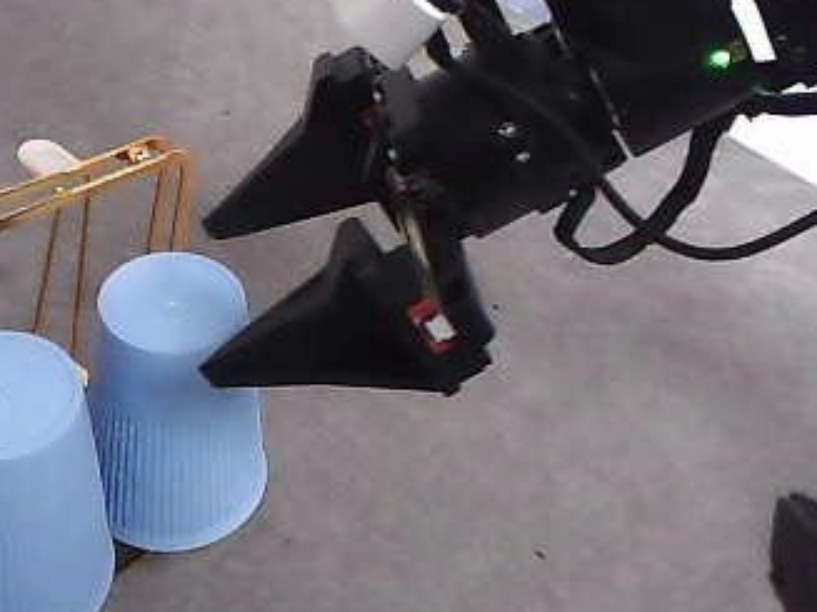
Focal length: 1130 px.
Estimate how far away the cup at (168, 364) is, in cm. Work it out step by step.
Real span ≈ 12.6 cm
Endpoints: (154, 256), (194, 548)
Span in pixels = √((194 - 154)² + (548 - 256)²) = 295 px
Depth = focal length · real span / span in pixels = 1130 · 12.6 / 295 = 48.3 cm
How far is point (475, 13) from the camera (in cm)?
35.8
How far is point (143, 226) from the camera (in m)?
0.703
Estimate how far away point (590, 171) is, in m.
0.365
